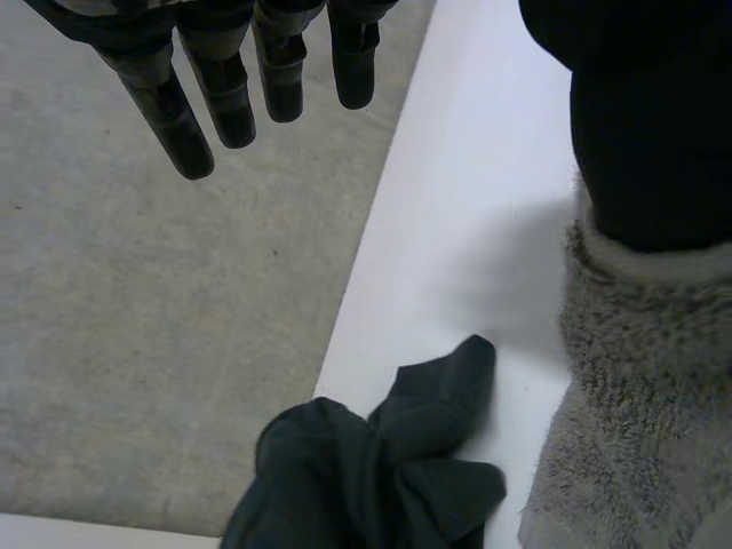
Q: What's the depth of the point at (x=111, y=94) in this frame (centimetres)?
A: 49.3 centimetres
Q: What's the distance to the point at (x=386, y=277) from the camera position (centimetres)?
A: 45.2 centimetres
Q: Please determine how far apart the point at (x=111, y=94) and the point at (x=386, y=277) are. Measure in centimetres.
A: 36.7 centimetres
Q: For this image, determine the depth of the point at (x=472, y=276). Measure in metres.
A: 0.291 metres
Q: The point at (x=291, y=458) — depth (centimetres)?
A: 23.2 centimetres
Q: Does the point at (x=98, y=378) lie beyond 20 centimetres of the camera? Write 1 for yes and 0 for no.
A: 1
